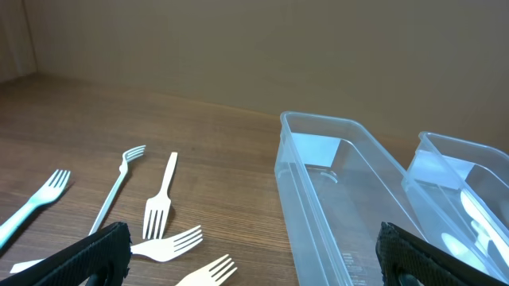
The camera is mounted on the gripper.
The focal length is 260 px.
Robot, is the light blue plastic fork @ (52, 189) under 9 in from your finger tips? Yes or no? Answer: no
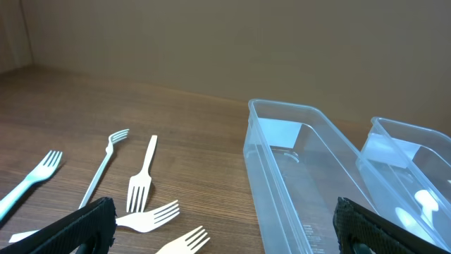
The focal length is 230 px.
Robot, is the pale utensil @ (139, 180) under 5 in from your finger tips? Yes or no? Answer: no
